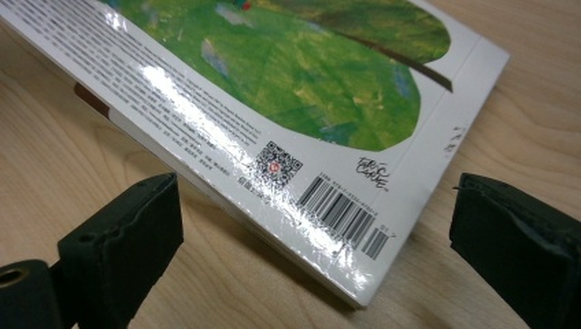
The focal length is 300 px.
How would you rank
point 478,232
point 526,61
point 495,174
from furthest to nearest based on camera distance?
1. point 526,61
2. point 495,174
3. point 478,232

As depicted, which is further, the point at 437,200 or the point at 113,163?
the point at 113,163

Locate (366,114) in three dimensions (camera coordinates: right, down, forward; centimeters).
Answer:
(2.9, -1.9, 11.2)

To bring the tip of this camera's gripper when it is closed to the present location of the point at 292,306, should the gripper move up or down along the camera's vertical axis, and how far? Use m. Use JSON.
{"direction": "down", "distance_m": 0.043}

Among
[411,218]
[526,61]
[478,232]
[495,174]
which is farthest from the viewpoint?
[526,61]

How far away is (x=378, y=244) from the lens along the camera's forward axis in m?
0.095

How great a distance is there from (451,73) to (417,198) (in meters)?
0.059

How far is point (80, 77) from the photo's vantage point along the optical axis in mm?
110

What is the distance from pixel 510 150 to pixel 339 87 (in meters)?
0.080

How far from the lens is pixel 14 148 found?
0.494ft

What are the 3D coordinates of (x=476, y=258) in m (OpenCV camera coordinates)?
(0.049, 0.025, 0.077)

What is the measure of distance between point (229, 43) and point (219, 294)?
3.81 inches

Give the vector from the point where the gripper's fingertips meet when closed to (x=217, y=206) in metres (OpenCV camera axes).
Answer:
(-0.039, 0.011, 0.013)

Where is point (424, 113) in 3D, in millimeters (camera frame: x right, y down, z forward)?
(52, -20, 114)

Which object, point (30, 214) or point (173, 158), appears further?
point (30, 214)

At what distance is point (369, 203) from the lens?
0.099 m

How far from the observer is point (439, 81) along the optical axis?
121mm

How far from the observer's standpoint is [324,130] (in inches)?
4.25

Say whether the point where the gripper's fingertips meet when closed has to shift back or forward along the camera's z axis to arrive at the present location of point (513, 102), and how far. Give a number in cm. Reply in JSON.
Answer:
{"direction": "forward", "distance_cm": 2.6}

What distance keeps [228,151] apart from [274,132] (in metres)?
0.018

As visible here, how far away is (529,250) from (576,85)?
12.9 cm

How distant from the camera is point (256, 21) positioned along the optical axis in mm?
125

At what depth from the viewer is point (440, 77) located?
12.2 cm

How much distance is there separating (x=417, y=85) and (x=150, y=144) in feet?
0.349

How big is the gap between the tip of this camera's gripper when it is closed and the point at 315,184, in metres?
0.012

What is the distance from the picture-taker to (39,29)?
116 millimetres
